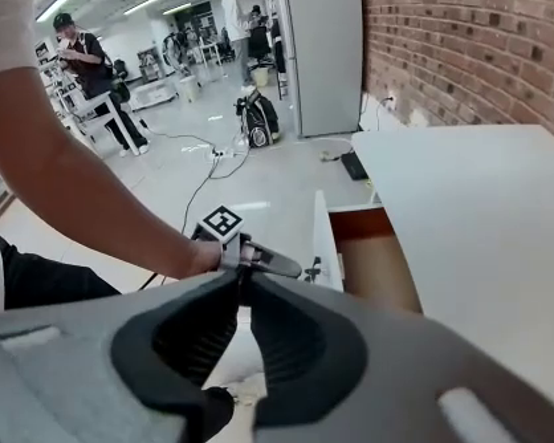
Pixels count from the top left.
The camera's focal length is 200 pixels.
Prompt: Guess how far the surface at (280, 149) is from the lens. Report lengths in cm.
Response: Looks like 158.1 centimeters.

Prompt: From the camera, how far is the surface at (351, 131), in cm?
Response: It's roughly 161.0 centimeters from the lens.

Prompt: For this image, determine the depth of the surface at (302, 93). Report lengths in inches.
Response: Around 50.9 inches.

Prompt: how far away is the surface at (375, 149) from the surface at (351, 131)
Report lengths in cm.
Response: It's about 156.7 centimeters.

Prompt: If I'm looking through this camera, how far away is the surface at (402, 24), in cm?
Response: Close to 64.1 centimeters.

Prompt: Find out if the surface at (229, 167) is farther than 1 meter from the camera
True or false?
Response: True.

